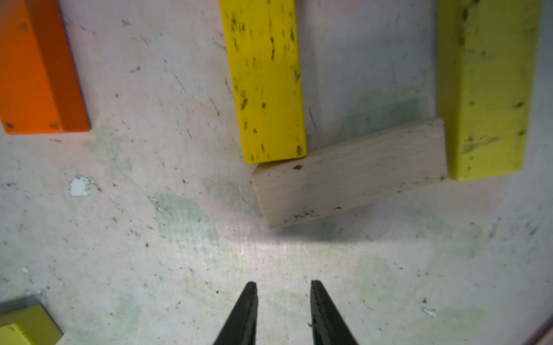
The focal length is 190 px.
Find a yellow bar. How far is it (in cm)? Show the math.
Pixel: (258, 22)
Opposite edges: (232, 82), (300, 74)
Span in pixels = √((300 - 232)² + (82 - 74)²) = 68 px
True span ≈ 2.9 cm
Distance = focal length · true span / span in pixels = 190 · 2.9 / 68 = 8.1 cm
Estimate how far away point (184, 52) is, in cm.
9.4
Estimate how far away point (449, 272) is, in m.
0.12
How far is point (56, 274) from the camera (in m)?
0.13
